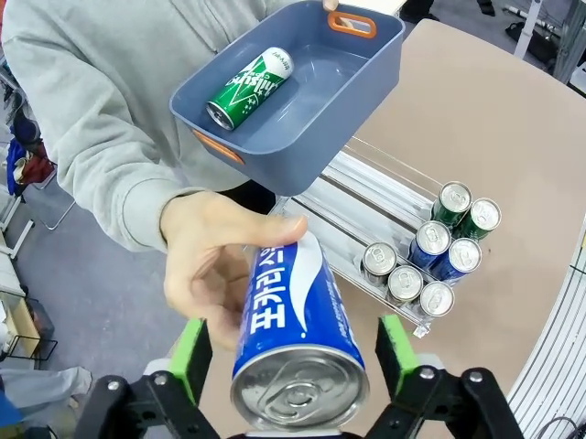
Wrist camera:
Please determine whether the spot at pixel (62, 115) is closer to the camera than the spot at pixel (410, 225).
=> yes
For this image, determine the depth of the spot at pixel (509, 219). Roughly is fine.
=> about 56 cm
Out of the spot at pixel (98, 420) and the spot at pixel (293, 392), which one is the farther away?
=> the spot at pixel (293, 392)
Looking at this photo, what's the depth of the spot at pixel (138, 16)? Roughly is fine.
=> about 36 cm
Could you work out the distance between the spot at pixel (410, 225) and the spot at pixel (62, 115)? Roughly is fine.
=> about 60 cm
